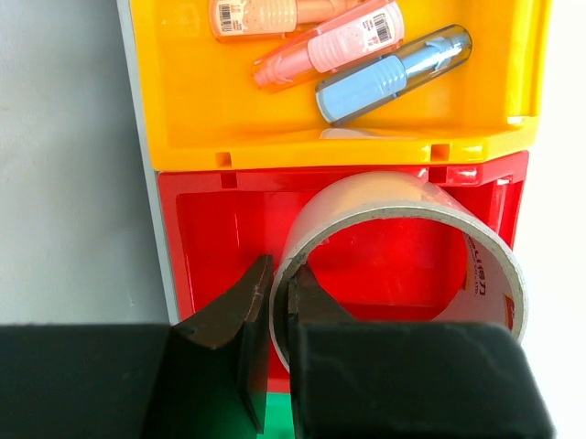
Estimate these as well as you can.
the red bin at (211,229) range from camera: 0.205 m
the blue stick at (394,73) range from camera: 0.189 m
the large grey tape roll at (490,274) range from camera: 0.127 m
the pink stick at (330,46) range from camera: 0.187 m
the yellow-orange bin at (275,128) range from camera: 0.218 m
